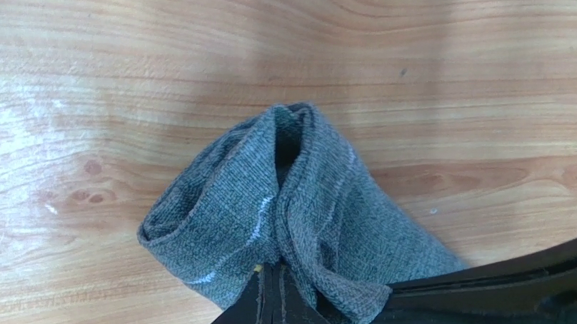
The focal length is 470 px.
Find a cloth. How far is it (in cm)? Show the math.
Location: (276, 198)
Edge pixels: (203, 149), (368, 322)
Size in pixels = √((368 − 203)² + (322 − 149)²) = 239 px
Physical size ≈ 7.4 cm
Distance from the camera = focal length × physical size ÷ size in pixels = 470 × 7.4 ÷ 239 = 14.6 cm
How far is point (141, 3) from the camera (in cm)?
14.8
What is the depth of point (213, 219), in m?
0.140
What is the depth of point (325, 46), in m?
0.171
